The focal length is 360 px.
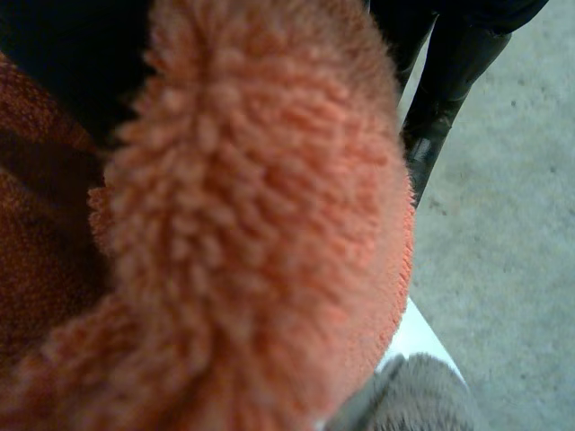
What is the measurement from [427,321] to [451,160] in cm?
23.7

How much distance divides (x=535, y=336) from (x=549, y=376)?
0.054m

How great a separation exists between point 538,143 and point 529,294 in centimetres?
19.9

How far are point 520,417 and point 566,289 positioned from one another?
0.611 ft

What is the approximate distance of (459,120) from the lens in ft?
1.608

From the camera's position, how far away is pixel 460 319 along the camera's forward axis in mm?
500

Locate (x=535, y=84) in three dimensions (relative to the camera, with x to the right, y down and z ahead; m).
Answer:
(0.324, -0.166, 0.453)

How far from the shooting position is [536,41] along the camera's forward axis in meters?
0.451

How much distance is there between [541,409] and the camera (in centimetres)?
46.5

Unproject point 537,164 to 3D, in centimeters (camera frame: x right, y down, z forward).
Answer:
(32.9, -6.2, 45.6)

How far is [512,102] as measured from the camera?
46.4 cm

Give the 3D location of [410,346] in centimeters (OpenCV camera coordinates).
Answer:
(13.3, 14.2, 37.4)

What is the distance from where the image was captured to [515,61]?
0.461 meters

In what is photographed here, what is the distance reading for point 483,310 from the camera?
1.600ft

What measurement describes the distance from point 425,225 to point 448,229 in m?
0.032

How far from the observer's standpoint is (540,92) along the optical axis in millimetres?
452

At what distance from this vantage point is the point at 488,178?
0.479m

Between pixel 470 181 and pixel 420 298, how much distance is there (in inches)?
7.17
